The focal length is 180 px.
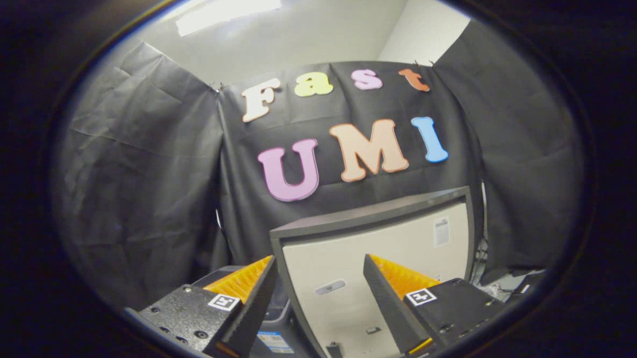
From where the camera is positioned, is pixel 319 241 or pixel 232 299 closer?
pixel 232 299

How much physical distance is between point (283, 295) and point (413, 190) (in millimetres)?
727

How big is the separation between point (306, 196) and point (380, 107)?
659mm

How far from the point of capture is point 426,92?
854 mm

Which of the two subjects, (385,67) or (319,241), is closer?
(319,241)

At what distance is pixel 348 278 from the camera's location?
24.9cm

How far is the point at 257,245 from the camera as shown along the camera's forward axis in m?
0.780

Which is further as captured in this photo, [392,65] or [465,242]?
[392,65]

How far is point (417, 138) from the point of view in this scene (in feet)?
2.573

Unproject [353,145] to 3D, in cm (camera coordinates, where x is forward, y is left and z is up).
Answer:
(79.2, -15.9, 17.9)

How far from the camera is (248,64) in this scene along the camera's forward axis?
3.331 feet

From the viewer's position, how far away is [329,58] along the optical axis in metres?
0.981

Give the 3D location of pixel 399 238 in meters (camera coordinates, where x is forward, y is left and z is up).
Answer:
(0.253, -0.134, -0.112)

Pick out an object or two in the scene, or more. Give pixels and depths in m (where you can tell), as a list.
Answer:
- black cloth booth wall (135, 191)
- small white label (442, 231): 0.247 m

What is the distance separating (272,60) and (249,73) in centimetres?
21.6

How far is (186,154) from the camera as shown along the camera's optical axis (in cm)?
63.7

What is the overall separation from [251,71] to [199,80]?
0.413m

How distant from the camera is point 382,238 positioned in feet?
0.840
